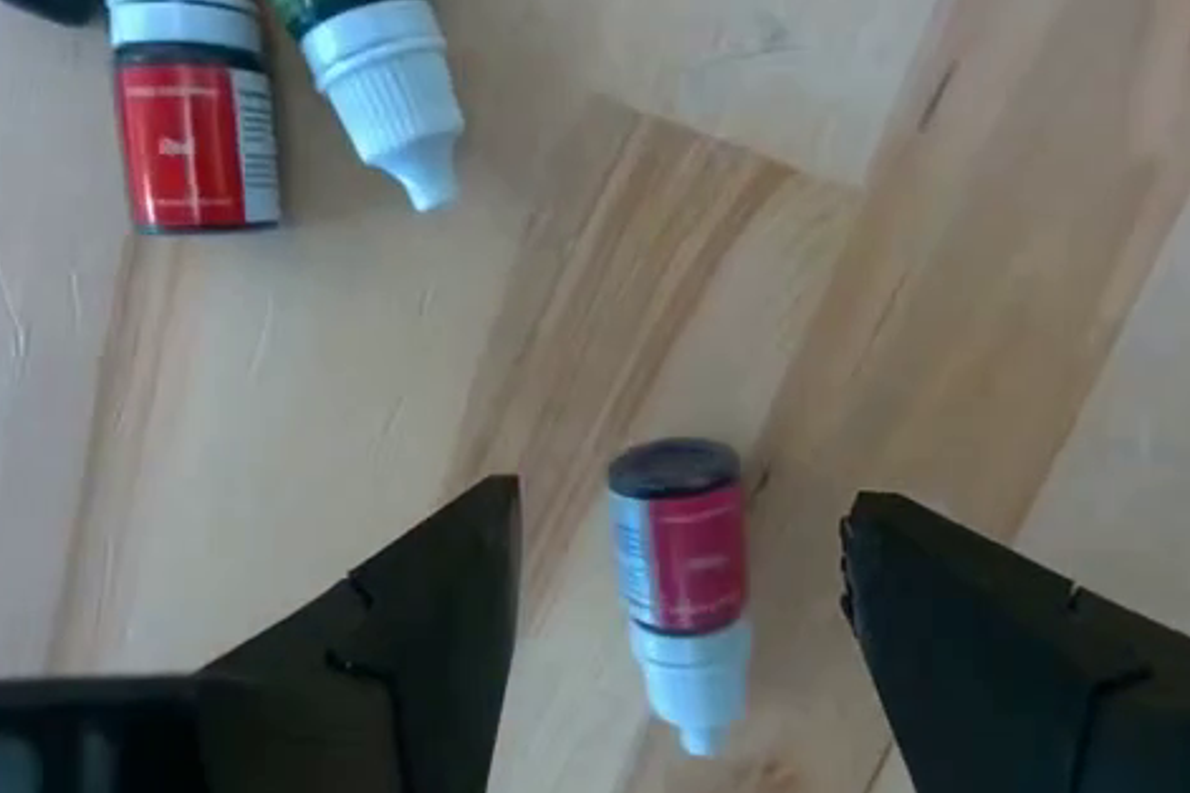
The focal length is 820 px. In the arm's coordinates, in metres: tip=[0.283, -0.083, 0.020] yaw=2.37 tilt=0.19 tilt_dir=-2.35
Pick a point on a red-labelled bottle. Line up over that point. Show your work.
Red-labelled bottle: pixel (680, 574)
Spot straight below the gripper: (688, 505)
Offset right in the image ≈ 0.000 m
Offset up in the image ≈ -0.010 m
Image right, in the arm's axes = (cos(yaw), sin(yaw)) = (cos(2.37), sin(2.37)) = (-0.717, 0.697)
Image up, in the arm's axes = (-sin(yaw), cos(yaw)) = (-0.697, -0.717)
Move = offset right × image right + offset up × image up = 0.000 × (-0.717, 0.697) + (-0.010) × (-0.697, -0.717) = (0.007, 0.007) m
Goal = tip + move = (0.283, -0.083) + (0.007, 0.007) = (0.290, -0.076) m
Distance to move = √(0.007² + 0.007²) = 0.010 m
Already lined up (within 0.02 m)? 0.010 < 0.02, so yes
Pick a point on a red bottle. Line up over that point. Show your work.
Red bottle: pixel (193, 117)
Spot straight below the gripper: (688, 505)
Offset right in the image ≈ -0.063 m
Offset up in the image ≈ 0.053 m
Image right, in the arm's axes = (cos(yaw), sin(yaw)) = (cos(2.37), sin(2.37)) = (-0.717, 0.697)
Image up, in the arm's axes = (-sin(yaw), cos(yaw)) = (-0.697, -0.717)
Move = offset right × image right + offset up × image up = -0.063 × (-0.717, 0.697) + 0.053 × (-0.697, -0.717) = (0.008, -0.082) m
Goal = tip + move = (0.283, -0.083) + (0.008, -0.082) = (0.291, -0.165) m
Distance to move = √(0.008² + (-0.082)²) = 0.082 m
Already lined up (within 0.02 m)? 0.082 ≥ 0.02, so no
